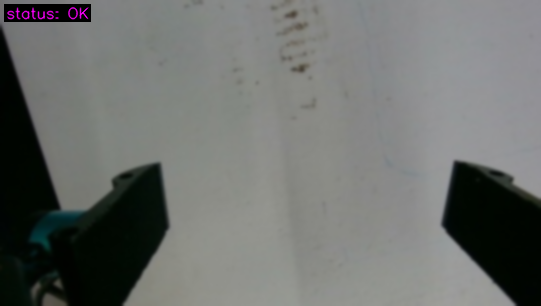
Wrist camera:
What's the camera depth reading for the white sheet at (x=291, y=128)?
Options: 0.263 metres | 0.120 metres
0.263 metres
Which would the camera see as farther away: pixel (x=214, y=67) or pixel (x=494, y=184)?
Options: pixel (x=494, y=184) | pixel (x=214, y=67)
pixel (x=214, y=67)
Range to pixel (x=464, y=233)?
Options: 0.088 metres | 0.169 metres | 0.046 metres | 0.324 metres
0.088 metres
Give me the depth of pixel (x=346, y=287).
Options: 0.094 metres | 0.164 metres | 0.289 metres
0.289 metres
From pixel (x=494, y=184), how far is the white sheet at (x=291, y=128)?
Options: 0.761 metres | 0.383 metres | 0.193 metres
0.193 metres
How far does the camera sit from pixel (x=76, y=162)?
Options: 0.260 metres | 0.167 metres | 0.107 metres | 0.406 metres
0.260 metres
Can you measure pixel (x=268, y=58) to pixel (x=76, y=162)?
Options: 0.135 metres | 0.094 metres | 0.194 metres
0.194 metres
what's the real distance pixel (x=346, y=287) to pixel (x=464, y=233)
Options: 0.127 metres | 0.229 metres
0.229 metres
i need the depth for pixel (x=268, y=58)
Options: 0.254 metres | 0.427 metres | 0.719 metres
0.254 metres
